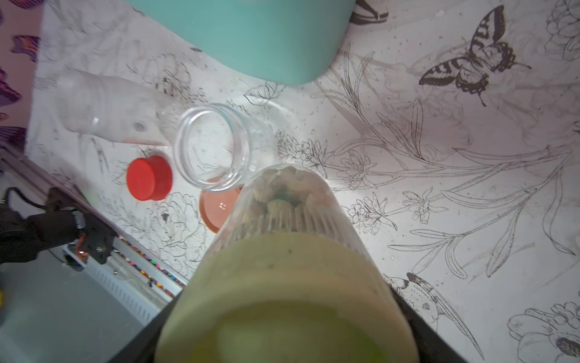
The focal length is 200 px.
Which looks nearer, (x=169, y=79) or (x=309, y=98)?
(x=309, y=98)

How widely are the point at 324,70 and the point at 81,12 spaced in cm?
49.2

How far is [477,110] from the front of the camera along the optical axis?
21.2cm

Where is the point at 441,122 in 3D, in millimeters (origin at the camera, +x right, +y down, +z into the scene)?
(171, -57, 222)

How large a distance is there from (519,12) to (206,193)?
398 mm

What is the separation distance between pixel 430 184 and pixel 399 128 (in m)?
0.068

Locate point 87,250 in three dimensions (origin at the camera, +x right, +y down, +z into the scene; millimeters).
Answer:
(-378, 130, 390)

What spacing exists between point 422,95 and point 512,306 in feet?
0.747

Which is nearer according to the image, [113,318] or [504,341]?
[504,341]

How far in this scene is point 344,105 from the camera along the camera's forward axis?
0.252m

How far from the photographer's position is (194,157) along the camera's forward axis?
21.2 centimetres

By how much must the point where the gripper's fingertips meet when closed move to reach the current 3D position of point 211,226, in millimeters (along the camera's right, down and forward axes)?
(-109, 16, 206)

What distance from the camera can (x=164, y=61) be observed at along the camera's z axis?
0.335 metres

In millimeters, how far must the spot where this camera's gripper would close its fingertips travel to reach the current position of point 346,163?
190

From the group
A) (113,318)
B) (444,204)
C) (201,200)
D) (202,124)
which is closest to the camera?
(202,124)

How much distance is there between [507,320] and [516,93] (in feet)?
0.717

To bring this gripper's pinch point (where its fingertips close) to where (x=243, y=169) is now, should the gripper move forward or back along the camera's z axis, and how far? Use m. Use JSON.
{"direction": "forward", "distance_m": 0.102}

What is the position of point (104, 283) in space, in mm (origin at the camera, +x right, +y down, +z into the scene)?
(-367, 199, 413)

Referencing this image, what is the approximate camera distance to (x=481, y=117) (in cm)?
21.1

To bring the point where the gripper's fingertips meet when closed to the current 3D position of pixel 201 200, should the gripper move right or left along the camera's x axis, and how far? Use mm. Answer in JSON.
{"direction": "left", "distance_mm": 127}

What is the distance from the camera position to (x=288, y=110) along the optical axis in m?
0.275

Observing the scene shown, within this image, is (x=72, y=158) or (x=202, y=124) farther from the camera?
(x=72, y=158)

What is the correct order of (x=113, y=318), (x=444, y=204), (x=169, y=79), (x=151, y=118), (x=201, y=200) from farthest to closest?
1. (x=113, y=318)
2. (x=169, y=79)
3. (x=201, y=200)
4. (x=151, y=118)
5. (x=444, y=204)

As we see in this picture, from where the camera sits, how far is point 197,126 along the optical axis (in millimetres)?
208

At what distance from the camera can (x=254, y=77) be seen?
286 mm

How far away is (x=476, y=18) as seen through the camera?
0.679ft

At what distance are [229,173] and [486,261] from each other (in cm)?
28.3
